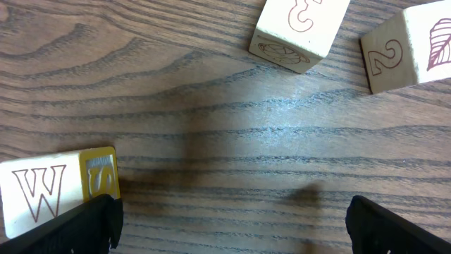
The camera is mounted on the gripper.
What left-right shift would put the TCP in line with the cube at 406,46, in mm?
Right 74 mm.
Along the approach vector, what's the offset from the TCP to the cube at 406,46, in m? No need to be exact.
0.03 m.
